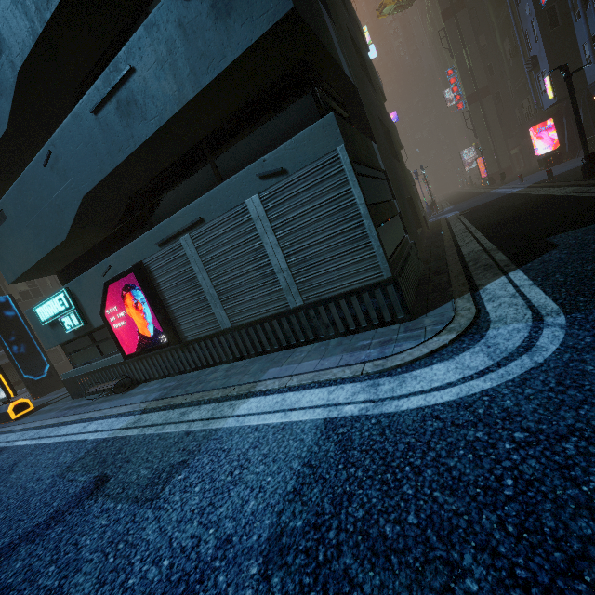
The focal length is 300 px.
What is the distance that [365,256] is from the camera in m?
4.91

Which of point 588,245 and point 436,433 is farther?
point 588,245

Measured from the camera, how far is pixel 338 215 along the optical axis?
488 cm

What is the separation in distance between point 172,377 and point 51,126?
25.5ft

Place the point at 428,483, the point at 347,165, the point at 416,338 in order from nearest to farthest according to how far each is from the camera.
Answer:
the point at 428,483 → the point at 416,338 → the point at 347,165

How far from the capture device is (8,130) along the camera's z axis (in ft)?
25.3

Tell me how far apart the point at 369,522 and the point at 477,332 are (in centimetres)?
285

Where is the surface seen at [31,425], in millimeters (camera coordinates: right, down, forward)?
(-8589, 4122, 9594)

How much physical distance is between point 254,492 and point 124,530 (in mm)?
1444

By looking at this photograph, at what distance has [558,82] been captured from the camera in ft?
61.5

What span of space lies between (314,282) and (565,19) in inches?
1019

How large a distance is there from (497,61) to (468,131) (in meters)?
33.1

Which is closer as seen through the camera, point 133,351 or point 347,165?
point 347,165

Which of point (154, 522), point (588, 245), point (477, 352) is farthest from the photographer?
point (588, 245)

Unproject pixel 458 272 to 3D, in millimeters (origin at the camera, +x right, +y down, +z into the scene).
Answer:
(3543, -541, 6535)

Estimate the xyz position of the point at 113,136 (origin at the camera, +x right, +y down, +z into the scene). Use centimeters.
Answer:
(-389, -342, 630)

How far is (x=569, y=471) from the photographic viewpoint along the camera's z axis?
1.81m

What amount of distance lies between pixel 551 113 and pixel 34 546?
35.5 meters

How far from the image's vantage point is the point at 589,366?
2.53m

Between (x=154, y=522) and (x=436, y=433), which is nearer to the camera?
(x=436, y=433)

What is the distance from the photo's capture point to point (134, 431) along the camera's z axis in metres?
5.40

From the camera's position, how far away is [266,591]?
73.3 inches

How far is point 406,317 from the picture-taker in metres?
4.96
